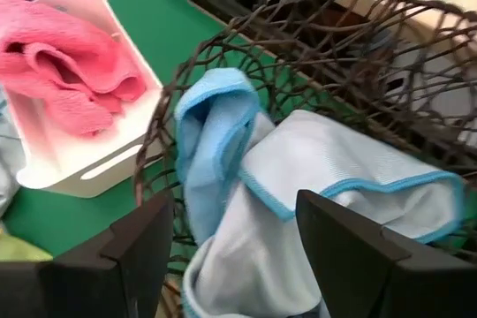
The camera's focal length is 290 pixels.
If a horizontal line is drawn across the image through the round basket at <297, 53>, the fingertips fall below it.
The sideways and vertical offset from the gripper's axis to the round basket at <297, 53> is 7.5 cm right and 5.3 cm up.
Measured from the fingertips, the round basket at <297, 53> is 21.5 cm away.
